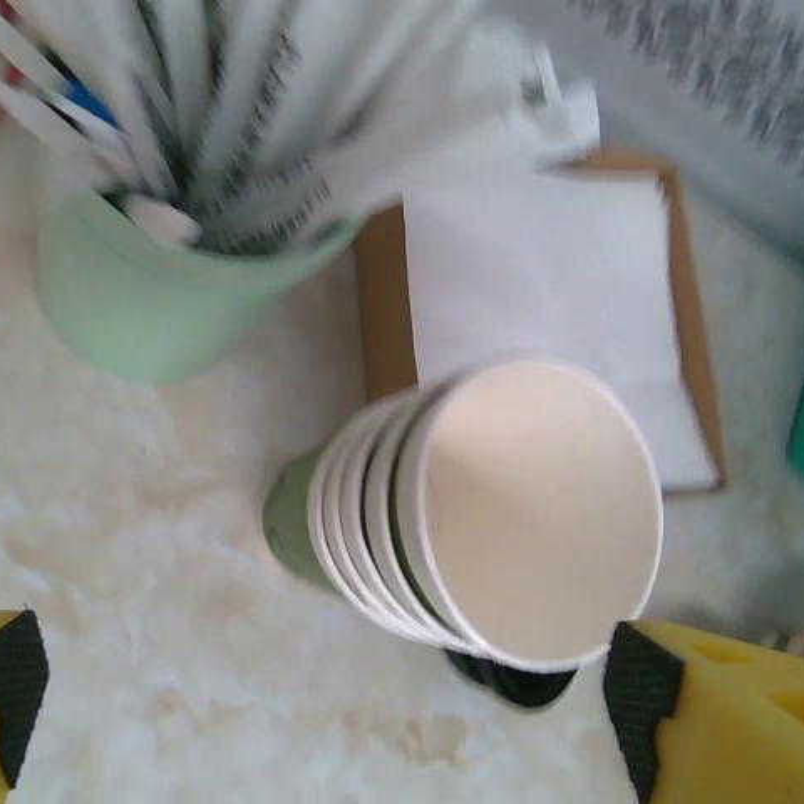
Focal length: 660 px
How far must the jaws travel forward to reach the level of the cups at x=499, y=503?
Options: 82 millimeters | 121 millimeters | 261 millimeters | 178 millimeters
121 millimeters
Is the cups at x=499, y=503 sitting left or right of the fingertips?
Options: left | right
right
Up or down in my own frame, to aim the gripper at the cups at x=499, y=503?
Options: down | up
down
